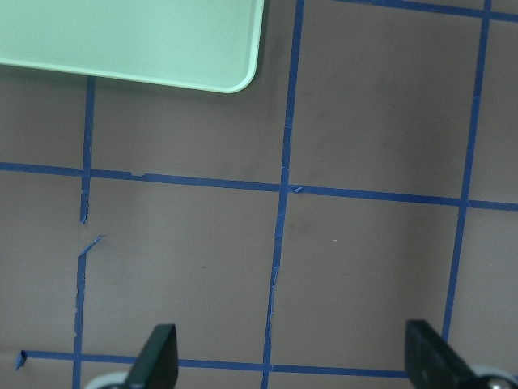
Question: The mint-green tray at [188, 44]: offset from the fingertips, in the hand frame? Use millimeters. Roughly is fine. Just the number. Positive means right and down and forward.
Answer: (-101, -207, +309)

